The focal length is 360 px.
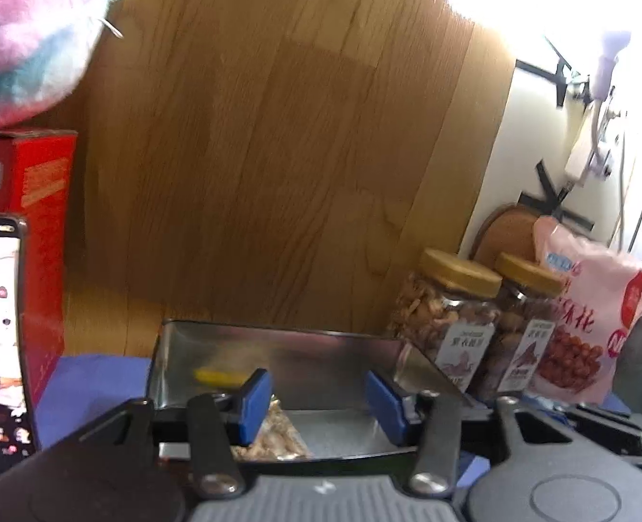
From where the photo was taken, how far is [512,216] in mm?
399

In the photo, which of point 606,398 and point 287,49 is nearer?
point 287,49

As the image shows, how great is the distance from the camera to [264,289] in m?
0.346

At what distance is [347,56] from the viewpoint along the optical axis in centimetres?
27.5

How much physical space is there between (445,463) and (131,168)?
30.1cm

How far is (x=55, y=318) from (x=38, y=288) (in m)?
0.056

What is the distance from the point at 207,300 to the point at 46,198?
0.605 ft

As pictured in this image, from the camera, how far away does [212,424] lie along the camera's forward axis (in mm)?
77

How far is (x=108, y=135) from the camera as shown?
247 mm

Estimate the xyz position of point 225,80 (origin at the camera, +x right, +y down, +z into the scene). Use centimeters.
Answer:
(-7.8, -15.0, 25.9)

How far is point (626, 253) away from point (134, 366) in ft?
2.002

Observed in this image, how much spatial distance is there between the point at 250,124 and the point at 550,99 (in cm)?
38.3

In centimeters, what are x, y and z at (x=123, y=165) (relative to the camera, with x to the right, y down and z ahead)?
(-16.6, -8.5, 26.1)

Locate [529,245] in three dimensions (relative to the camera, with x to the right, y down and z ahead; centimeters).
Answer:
(27.1, -2.6, 40.8)

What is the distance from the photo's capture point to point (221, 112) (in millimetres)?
269

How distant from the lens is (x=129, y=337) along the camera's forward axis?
301mm

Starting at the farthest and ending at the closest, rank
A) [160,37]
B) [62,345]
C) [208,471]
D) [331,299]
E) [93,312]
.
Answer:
[331,299]
[93,312]
[62,345]
[160,37]
[208,471]

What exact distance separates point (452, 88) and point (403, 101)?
0.195 feet

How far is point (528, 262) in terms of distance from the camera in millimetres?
371

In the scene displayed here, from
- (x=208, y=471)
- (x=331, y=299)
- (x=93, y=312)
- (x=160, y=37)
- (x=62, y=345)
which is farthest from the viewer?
(x=331, y=299)

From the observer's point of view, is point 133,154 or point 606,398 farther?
point 606,398

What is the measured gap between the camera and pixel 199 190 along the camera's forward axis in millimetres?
291

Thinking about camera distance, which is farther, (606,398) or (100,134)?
(606,398)
